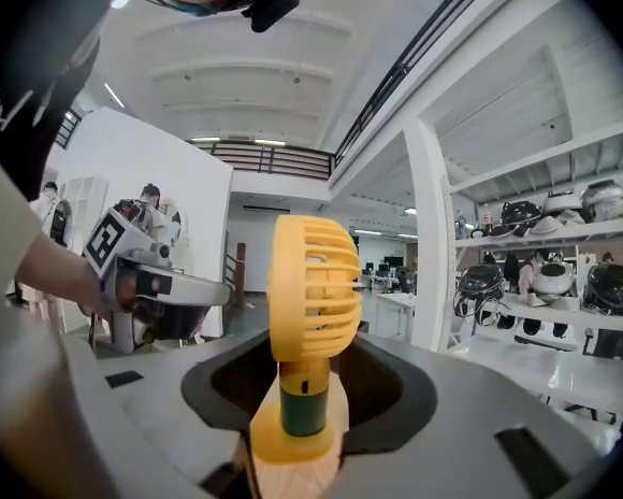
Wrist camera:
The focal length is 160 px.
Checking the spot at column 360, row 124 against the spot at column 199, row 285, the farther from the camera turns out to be the spot at column 360, row 124.
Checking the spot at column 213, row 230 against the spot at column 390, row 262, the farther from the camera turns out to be the spot at column 390, row 262.
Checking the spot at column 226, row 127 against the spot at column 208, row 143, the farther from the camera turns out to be the spot at column 226, row 127.
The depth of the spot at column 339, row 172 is 287 centimeters.
